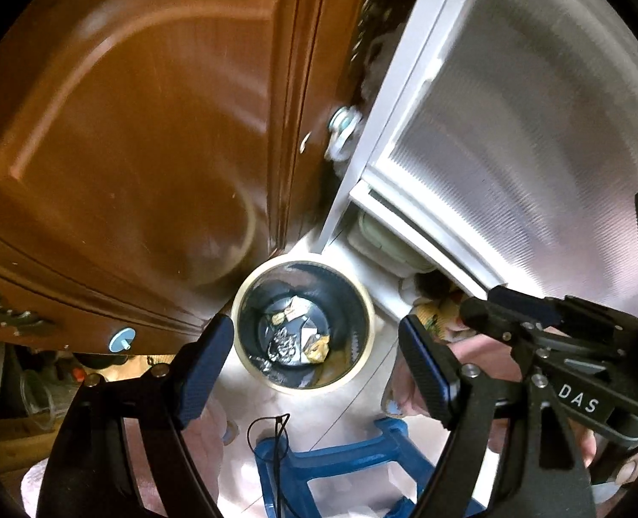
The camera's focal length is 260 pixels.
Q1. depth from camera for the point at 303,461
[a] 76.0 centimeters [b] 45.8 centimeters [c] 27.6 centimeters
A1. [b]

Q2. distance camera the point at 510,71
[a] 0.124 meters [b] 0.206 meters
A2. [a]

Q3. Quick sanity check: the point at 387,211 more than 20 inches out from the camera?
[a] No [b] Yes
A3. [a]

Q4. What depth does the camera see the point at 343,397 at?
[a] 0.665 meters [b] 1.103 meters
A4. [a]

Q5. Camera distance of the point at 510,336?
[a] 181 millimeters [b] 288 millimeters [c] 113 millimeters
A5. [c]

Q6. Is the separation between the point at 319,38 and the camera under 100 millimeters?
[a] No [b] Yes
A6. [a]

